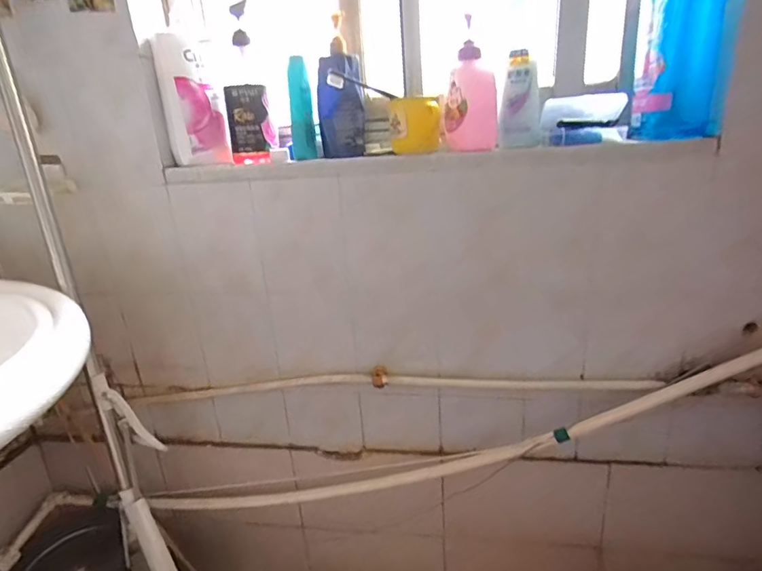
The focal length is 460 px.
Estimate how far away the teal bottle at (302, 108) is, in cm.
76.1
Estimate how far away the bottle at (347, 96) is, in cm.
74.5
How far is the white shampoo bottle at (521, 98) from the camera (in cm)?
70.7
